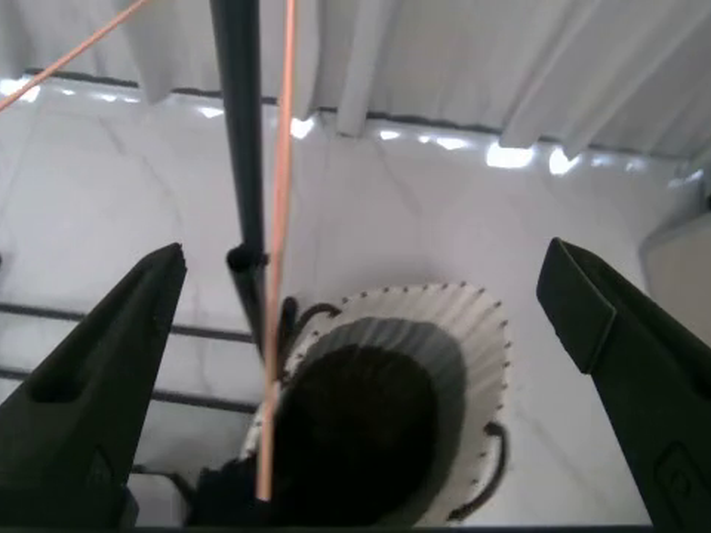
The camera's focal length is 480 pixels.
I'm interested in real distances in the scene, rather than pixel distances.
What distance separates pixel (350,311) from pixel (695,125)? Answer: Straight line: 47.7in.
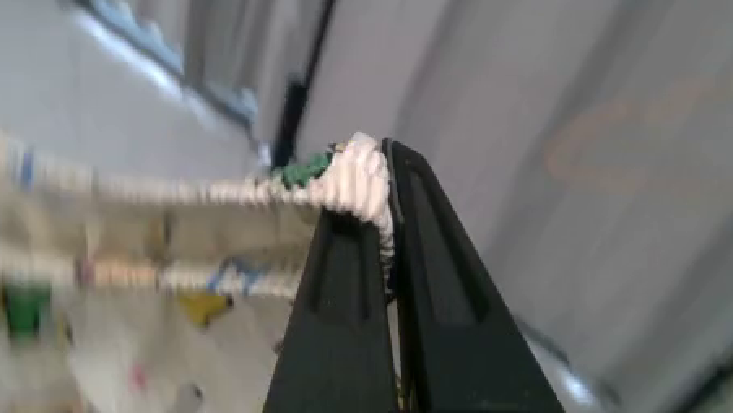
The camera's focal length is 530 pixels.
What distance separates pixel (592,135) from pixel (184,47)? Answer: Straight line: 59.3in.
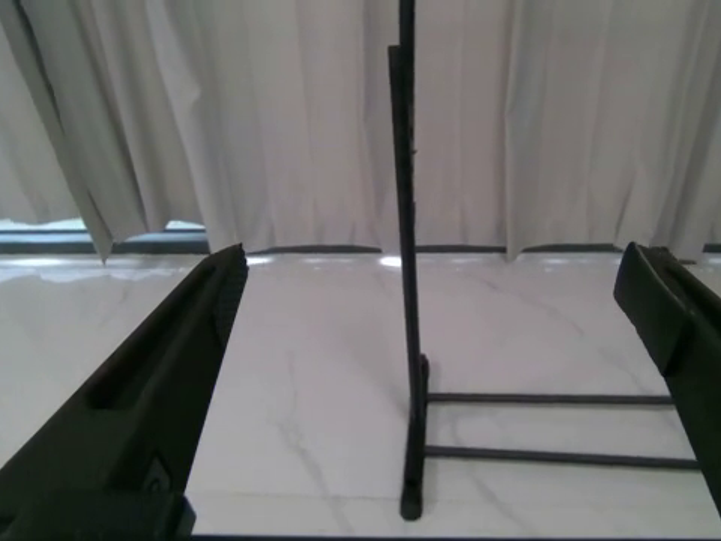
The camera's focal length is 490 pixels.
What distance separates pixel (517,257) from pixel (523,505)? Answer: Straight line: 34.6in.
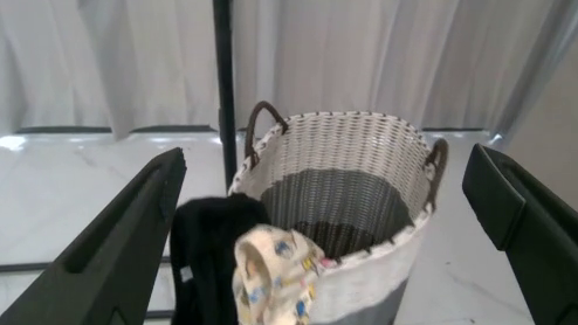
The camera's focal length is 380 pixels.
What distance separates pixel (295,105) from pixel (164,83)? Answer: Straight line: 19.9in.
